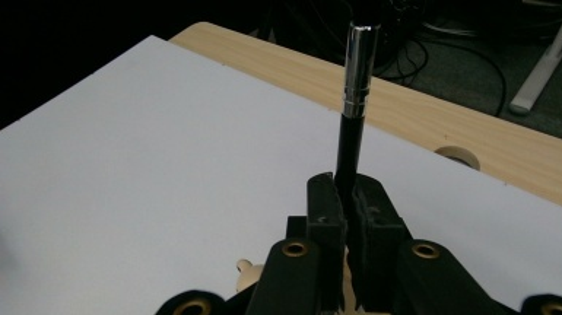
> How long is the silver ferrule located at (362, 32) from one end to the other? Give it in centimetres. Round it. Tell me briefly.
Probably 2 centimetres.
